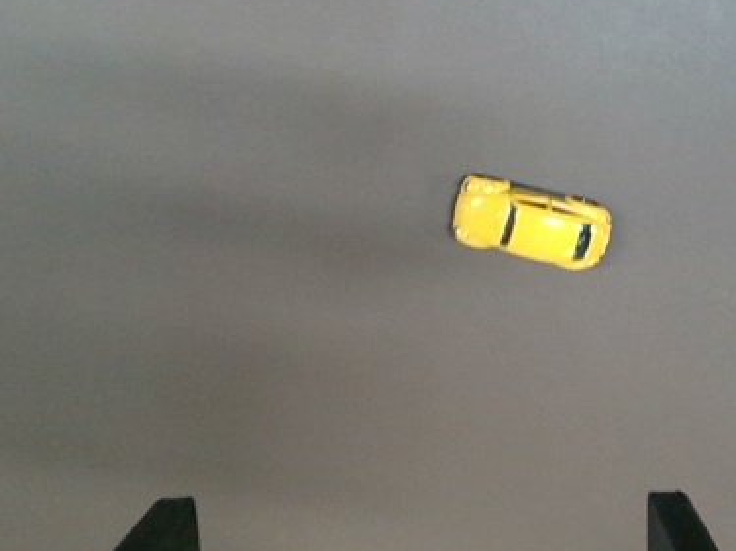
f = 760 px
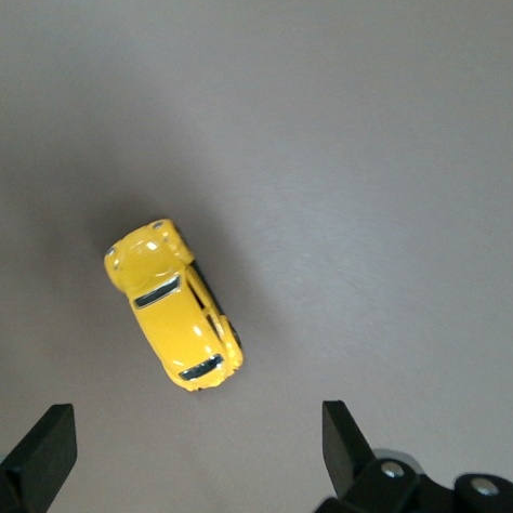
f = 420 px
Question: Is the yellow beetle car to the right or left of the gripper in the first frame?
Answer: Right

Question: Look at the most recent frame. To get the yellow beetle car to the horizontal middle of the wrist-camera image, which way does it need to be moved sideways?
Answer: Right

